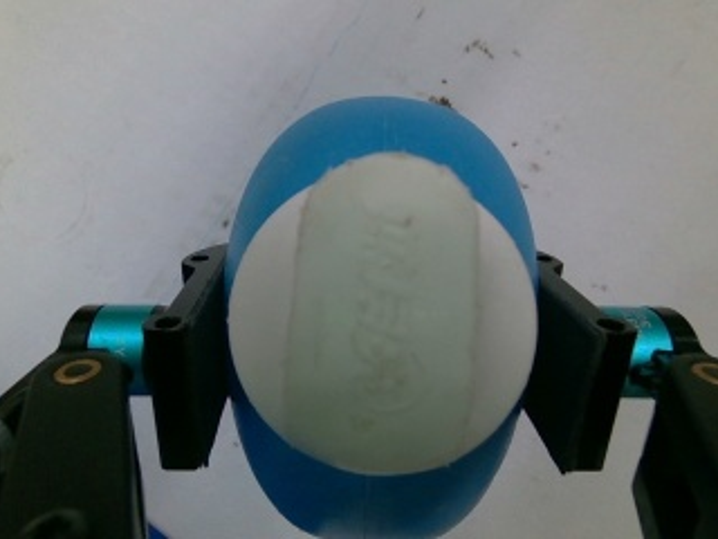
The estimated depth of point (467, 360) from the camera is seventy millimetres.
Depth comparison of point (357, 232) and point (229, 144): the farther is point (229, 144).
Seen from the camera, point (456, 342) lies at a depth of sixty-nine millimetres.
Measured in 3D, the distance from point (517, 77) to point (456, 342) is two hundred sixteen millimetres.
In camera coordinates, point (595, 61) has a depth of two hundred forty-seven millimetres.
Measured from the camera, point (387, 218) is sixty-eight millimetres away.
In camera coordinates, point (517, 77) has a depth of two hundred forty-seven millimetres.
